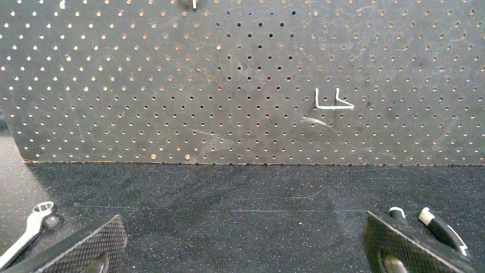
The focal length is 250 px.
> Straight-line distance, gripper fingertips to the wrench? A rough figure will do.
31 cm
